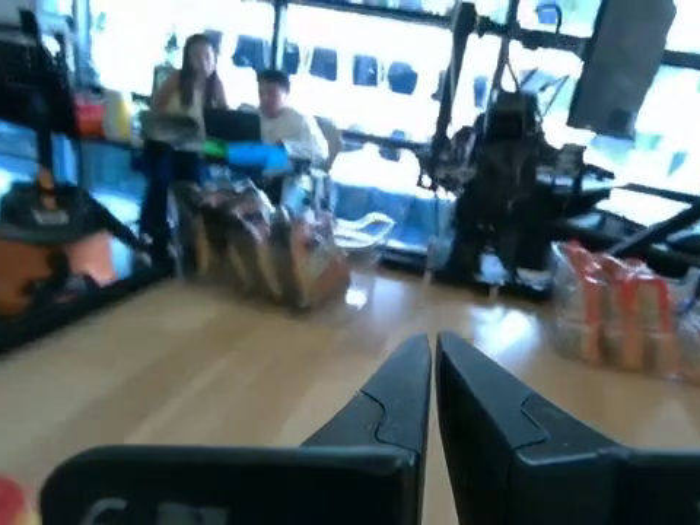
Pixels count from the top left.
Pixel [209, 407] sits 38 centimetres from the camera.
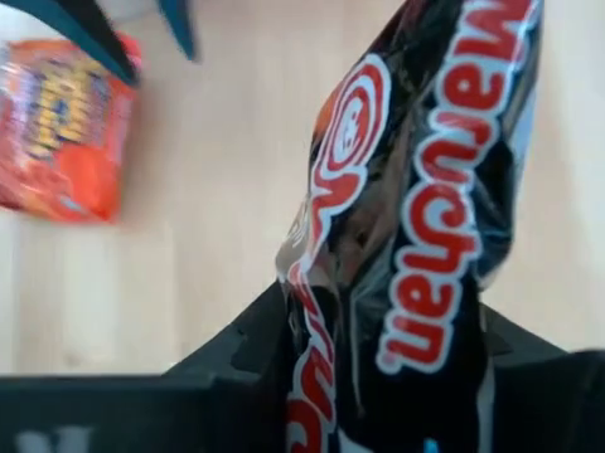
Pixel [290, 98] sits 30 centimetres from the camera.
